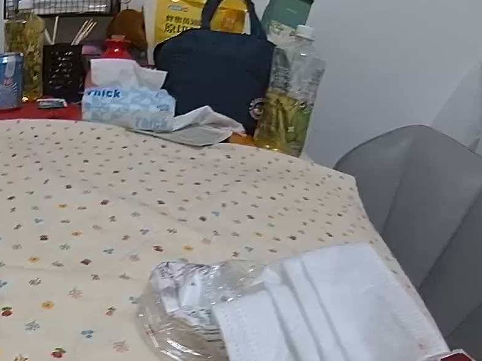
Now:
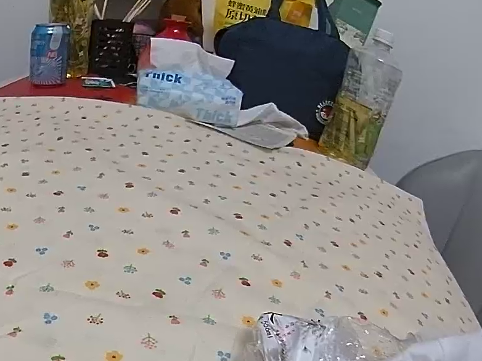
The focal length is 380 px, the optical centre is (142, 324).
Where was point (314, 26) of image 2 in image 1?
[246, 30]
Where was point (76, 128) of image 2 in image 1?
[28, 145]
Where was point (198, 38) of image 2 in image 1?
[143, 53]
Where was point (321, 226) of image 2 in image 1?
[239, 204]
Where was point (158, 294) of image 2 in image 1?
[85, 262]
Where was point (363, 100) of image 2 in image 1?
[290, 92]
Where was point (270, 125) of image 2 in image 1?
[206, 126]
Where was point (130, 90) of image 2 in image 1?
[78, 107]
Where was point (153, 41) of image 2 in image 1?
[93, 62]
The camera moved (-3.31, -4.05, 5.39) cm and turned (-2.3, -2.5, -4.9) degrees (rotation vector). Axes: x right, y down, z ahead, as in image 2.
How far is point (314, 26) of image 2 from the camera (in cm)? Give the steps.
Same point in image 1: (246, 30)
Lens distortion: too large to triangulate
Depth ≈ 50.0 cm
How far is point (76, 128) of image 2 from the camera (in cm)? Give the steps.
Same point in image 1: (28, 145)
Lens distortion: too large to triangulate
Depth ≈ 37.9 cm
